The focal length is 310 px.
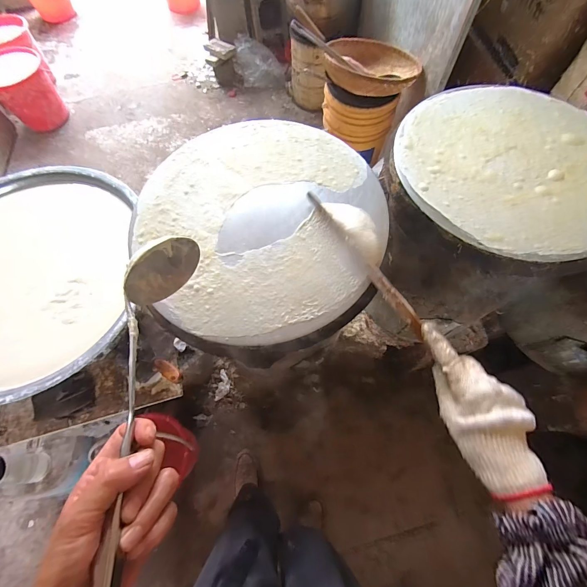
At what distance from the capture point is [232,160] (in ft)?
1.692

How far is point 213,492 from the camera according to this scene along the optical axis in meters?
1.093

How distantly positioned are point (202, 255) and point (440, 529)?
1.178 meters

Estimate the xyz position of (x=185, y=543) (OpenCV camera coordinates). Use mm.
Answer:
(-355, 822, 1026)

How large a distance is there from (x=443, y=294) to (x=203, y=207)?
48.9cm

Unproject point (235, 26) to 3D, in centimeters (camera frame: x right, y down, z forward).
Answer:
(-32.1, -146.8, 171.8)

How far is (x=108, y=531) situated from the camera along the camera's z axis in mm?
208

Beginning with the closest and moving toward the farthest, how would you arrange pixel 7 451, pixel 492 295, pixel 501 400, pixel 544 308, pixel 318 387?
1. pixel 501 400
2. pixel 492 295
3. pixel 544 308
4. pixel 7 451
5. pixel 318 387

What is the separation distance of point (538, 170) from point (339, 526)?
1.130 m

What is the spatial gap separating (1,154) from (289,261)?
2.005m

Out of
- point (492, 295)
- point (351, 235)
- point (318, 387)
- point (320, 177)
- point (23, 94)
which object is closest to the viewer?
point (351, 235)

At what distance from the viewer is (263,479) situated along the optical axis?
110.0cm

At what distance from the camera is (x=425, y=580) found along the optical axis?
101.5cm

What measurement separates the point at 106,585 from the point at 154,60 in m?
2.471

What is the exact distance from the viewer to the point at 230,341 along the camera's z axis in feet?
1.375

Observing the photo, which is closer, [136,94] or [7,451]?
[7,451]

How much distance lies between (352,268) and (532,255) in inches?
10.38

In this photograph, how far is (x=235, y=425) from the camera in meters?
1.174

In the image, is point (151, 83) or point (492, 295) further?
point (151, 83)

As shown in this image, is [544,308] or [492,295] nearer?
[492,295]

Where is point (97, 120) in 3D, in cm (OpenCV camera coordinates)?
(-111.0, -98.0, 177.1)

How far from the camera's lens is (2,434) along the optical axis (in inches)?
26.10

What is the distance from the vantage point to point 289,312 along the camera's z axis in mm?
427
